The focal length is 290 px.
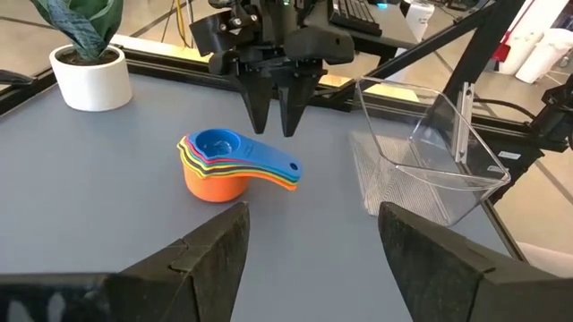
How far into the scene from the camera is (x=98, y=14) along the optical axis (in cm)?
38.1

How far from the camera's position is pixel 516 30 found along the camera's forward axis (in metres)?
3.415

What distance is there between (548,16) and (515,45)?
37.2 centimetres

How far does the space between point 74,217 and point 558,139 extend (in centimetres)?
84.1

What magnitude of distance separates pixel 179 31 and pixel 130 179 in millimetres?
921

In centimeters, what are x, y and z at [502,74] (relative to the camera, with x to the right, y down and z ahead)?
(271.0, -113.3, 363.9)

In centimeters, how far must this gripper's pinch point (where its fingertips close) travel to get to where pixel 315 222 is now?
25.1

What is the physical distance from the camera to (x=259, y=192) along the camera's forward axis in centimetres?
37.5

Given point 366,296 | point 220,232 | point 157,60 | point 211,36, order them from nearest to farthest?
point 220,232, point 211,36, point 366,296, point 157,60

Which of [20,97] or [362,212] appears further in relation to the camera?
[20,97]

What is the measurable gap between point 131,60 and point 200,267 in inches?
24.37

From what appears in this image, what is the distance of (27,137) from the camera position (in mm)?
380

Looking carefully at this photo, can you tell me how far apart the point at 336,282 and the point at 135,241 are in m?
0.210

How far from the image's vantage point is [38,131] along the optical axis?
392 millimetres

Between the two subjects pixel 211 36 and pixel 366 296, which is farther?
pixel 366 296

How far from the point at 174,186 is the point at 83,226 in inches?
3.96

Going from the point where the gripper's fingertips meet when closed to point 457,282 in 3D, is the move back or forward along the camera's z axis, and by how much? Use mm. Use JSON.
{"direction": "back", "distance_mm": 46}

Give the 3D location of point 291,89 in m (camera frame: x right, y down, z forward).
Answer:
(0.002, -0.073, 0.287)

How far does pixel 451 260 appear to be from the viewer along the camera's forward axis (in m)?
0.066

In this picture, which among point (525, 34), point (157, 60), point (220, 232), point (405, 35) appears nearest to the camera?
point (220, 232)

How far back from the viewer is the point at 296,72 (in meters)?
0.279

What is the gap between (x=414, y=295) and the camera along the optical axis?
0.082m

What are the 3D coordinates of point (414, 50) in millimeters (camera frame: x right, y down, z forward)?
(219, -198, 502)

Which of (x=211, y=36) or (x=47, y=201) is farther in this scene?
(x=47, y=201)

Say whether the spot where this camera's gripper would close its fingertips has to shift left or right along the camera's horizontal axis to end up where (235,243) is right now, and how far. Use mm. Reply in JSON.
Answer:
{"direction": "left", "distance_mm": 26}

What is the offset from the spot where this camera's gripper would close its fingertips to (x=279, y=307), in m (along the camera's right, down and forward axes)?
(-0.019, 0.115, 0.161)

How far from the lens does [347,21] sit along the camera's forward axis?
2.703ft
